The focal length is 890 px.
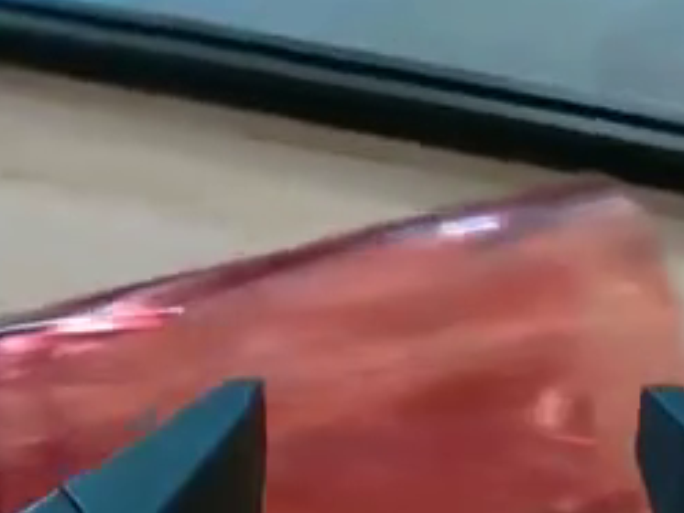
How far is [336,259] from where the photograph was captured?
7.71 inches

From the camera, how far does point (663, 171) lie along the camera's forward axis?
0.306 m

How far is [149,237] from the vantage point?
0.298 metres

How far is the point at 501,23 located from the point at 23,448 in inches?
58.95

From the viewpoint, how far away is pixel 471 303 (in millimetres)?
184

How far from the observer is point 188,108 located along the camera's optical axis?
1.091 ft

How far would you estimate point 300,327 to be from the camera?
18.8cm

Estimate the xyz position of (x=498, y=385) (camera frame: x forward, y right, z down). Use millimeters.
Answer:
(183, 33, 27)

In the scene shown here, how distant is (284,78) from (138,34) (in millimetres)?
56

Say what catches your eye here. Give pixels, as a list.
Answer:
- glass (320,390)

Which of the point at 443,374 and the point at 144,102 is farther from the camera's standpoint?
the point at 144,102

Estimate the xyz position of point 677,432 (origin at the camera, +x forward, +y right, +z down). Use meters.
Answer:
(0.093, 0.036, 0.019)

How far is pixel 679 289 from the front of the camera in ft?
0.943

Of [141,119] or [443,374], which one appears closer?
[443,374]

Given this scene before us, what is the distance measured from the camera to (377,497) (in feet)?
0.613

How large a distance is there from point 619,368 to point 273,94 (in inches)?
7.26

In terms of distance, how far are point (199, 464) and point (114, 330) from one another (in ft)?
0.404
